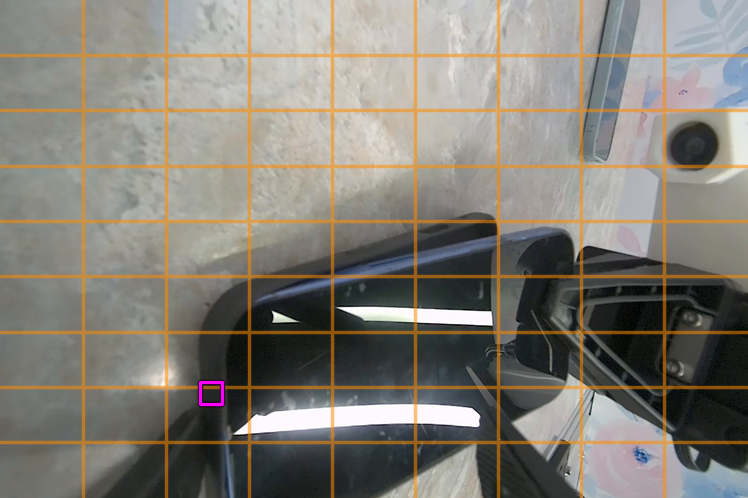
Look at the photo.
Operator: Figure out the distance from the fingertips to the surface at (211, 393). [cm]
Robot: 3.3 centimeters
